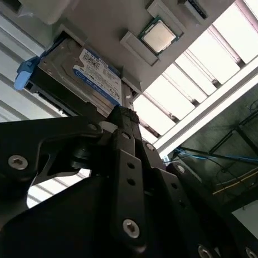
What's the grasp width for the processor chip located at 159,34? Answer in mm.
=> Roughly 35 millimetres.
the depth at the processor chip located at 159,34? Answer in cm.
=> Roughly 27.3 centimetres from the viewpoint.
